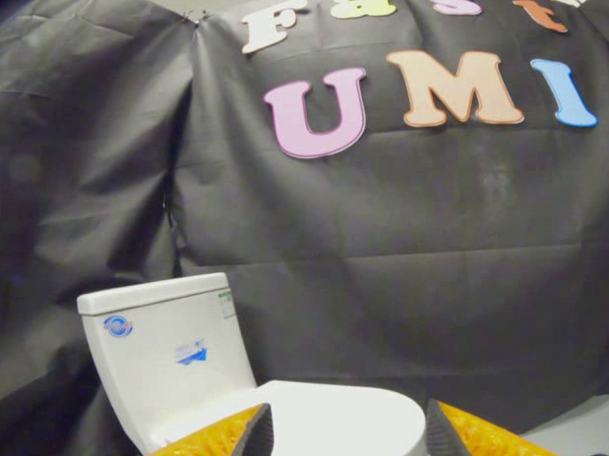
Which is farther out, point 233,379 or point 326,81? Point 326,81.
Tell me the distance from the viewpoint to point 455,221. ~71.0 cm.
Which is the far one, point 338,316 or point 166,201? Point 166,201.
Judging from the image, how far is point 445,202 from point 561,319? ~46.0 cm.
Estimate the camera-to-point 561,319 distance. ~58.5 cm.
